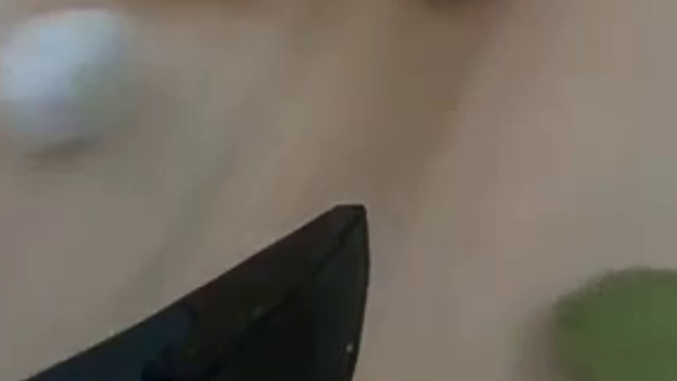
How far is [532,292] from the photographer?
0.672 feet

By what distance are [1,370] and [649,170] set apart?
0.569 feet

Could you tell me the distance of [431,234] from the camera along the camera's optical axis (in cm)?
20.7

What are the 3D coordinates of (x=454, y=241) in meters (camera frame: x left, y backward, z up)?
(-0.032, -0.207, -0.014)

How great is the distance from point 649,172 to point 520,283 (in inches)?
2.17

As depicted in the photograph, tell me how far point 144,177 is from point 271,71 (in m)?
0.04

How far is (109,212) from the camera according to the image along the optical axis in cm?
20.2

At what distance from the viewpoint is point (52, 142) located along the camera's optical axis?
0.648 feet

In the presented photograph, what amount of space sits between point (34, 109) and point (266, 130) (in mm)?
54

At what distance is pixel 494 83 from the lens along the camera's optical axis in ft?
0.73

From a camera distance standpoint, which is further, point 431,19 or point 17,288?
point 431,19

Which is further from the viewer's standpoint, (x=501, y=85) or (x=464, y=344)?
(x=501, y=85)

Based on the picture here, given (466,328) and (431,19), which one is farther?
(431,19)

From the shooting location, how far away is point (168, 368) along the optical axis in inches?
2.70

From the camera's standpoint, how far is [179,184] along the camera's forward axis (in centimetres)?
20.6

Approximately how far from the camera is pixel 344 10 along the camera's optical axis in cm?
22.5

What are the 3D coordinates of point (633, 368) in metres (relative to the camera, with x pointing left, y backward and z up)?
(-0.068, -0.171, -0.042)

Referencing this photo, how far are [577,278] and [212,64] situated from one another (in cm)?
11.6

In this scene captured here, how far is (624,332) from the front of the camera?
0.565ft

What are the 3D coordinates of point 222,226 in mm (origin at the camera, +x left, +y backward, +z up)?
(28, -203, -9)

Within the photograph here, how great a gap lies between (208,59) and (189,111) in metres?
0.02
